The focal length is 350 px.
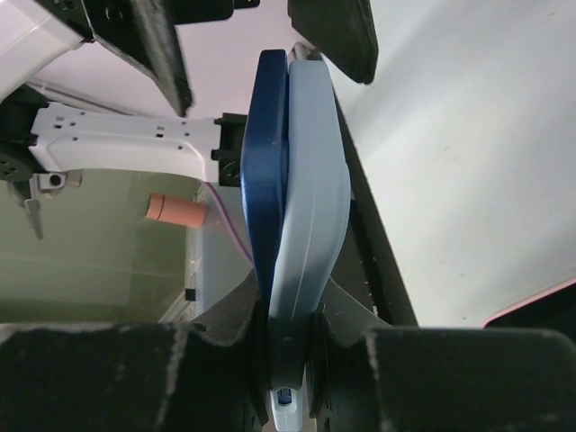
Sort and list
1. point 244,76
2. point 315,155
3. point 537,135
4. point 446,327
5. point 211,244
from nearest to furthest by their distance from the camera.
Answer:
point 315,155, point 537,135, point 446,327, point 244,76, point 211,244

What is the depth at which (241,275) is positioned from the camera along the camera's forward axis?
2.105 ft

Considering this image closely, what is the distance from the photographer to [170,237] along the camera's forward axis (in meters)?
1.542

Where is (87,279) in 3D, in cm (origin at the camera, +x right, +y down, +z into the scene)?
(-99.8, 29.8, 170.4)

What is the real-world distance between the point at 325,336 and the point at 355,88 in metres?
0.460

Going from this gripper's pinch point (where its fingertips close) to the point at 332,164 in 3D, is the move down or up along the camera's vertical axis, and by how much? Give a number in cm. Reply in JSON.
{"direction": "up", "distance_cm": 2.8}

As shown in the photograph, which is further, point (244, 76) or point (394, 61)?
point (244, 76)

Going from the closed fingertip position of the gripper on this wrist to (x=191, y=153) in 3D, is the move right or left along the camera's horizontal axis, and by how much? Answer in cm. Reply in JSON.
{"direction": "left", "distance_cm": 11.3}

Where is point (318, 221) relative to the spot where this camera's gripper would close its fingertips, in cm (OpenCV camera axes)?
(0.6, -1.6, -8.0)

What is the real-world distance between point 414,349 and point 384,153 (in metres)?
0.387

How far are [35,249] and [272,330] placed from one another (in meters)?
1.771

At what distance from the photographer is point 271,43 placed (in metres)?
0.645

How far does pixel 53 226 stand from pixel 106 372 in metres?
1.631

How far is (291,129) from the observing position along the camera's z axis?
8.0 centimetres

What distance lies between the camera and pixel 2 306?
5.867 ft

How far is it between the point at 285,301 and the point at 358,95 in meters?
0.431

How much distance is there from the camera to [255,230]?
0.243 feet

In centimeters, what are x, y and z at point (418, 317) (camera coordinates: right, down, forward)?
(11.3, 8.9, 31.5)

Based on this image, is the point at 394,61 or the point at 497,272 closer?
the point at 497,272

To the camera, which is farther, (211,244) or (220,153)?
(211,244)

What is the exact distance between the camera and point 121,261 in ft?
5.348

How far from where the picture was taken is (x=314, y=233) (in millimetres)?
70

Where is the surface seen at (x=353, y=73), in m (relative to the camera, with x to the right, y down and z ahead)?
(0.022, -0.052, 0.126)

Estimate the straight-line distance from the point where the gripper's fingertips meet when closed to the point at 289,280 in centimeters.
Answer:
7.1

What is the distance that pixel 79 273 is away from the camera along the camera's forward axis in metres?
1.652

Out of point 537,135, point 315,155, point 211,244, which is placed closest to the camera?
point 315,155

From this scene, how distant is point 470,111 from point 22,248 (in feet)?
5.747
